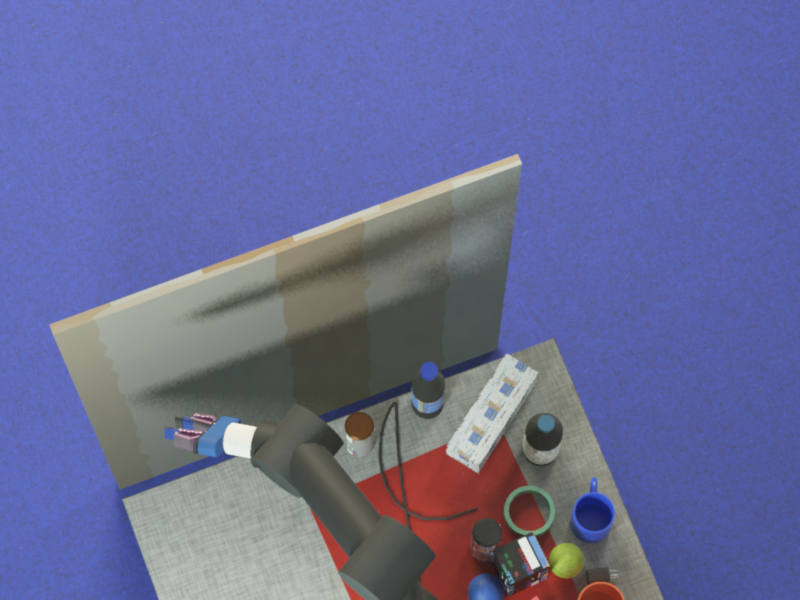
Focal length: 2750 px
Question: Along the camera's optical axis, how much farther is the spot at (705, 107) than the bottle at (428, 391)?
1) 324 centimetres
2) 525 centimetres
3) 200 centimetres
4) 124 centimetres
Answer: 4) 124 centimetres

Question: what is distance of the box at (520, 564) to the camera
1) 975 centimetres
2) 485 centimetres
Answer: 2) 485 centimetres

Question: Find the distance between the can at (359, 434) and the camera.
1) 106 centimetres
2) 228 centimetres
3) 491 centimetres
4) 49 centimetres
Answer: 3) 491 centimetres

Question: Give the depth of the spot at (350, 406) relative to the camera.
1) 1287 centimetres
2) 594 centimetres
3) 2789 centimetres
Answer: 2) 594 centimetres

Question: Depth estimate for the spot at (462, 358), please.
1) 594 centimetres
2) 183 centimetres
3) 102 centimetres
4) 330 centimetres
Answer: 1) 594 centimetres

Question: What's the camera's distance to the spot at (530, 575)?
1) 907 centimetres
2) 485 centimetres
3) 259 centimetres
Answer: 2) 485 centimetres

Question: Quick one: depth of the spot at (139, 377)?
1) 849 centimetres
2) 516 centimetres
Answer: 2) 516 centimetres

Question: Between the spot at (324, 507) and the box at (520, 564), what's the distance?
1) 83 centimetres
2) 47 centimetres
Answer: 2) 47 centimetres

